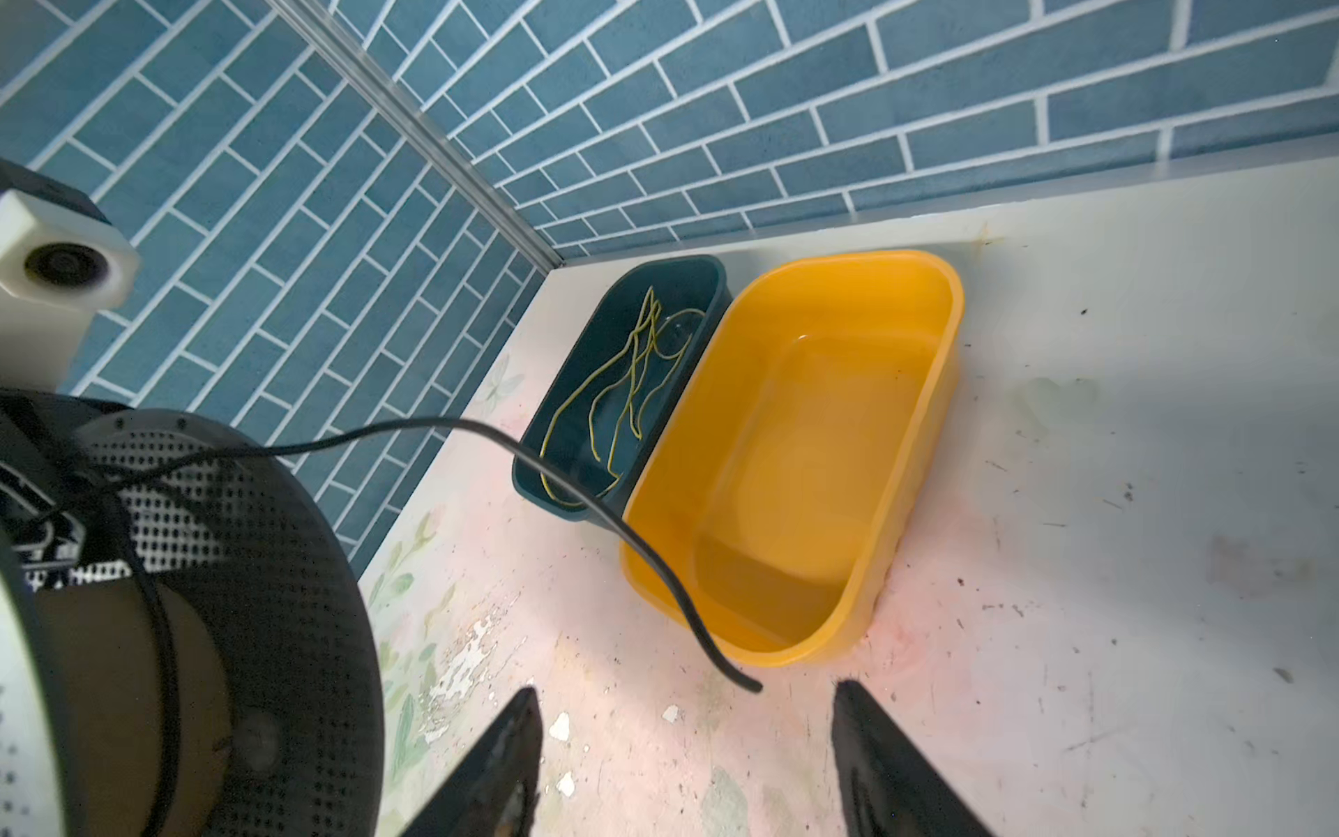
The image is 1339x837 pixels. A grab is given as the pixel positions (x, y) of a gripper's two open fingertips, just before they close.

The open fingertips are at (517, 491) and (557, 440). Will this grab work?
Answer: Yes

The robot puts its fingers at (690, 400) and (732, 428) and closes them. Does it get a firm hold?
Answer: No

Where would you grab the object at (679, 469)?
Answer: [[494, 486], [591, 371]]

